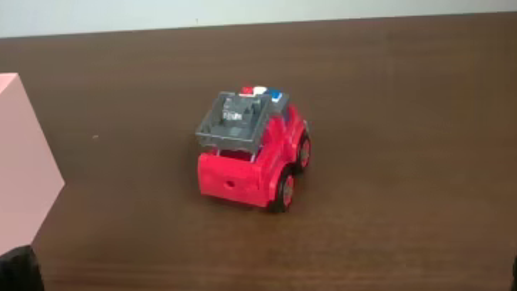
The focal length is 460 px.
(1) Verify: TCP axis passes within 50 mm of the red toy at (251, 133). Return JSON.
Solution: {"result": false}
(2) Given the gripper's current pointing direction, how far ahead of the fingertips is the red toy at (251, 133) in mm? Return JSON.
Solution: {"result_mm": 193}
